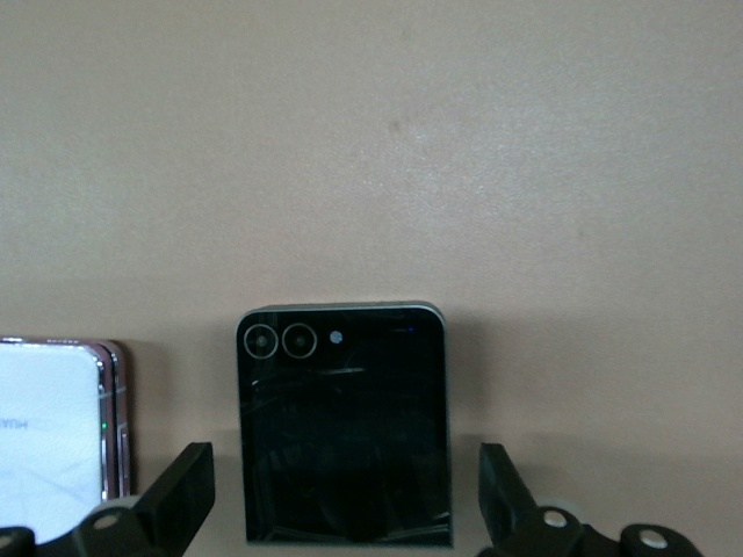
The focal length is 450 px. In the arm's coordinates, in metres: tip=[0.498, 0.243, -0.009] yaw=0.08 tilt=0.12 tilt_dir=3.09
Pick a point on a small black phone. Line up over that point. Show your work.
Small black phone: pixel (345, 424)
Going straight down, the gripper lands at: (346, 453)
Error right in the picture ≈ 0.003 m
Error up in the picture ≈ 0.017 m
Picture right, in the arm's axes = (cos(yaw), sin(yaw)) = (cos(0.08), sin(0.08)) = (0.997, 0.080)
Picture up, in the arm's axes = (-sin(yaw), cos(yaw)) = (-0.080, 0.997)
Move = error right * picture right + error up * picture up = 0.003 * (0.997, 0.080) + 0.017 * (-0.080, 0.997) = (0.002, 0.017) m
New position = tip + move = (0.498, 0.243) + (0.002, 0.017) = (0.500, 0.260) m
Distance to move = sqrt(0.002^2 + 0.017^2) = 0.017 m
Already lined up (within 0.02 m)? 0.017 < 0.02, so yes
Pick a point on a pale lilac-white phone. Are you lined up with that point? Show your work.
Pale lilac-white phone: pixel (47, 433)
Going straight down, the gripper lands at: (346, 453)
Error right in the picture ≈ -0.104 m
Error up in the picture ≈ 0.012 m
Picture right, in the arm's axes = (cos(yaw), sin(yaw)) = (cos(0.08), sin(0.08)) = (0.997, 0.080)
Picture up, in the arm's axes = (-sin(yaw), cos(yaw)) = (-0.080, 0.997)
Move = error right * picture right + error up * picture up = -0.104 * (0.997, 0.080) + 0.012 * (-0.080, 0.997) = (-0.105, 0.004) m
New position = tip + move = (0.498, 0.243) + (-0.105, 0.004) = (0.393, 0.247) m
Distance to move = sqrt((-0.105)^2 + 0.004^2) = 0.105 m
Lined up (within 0.02 m)? 0.105 >= 0.02, so no
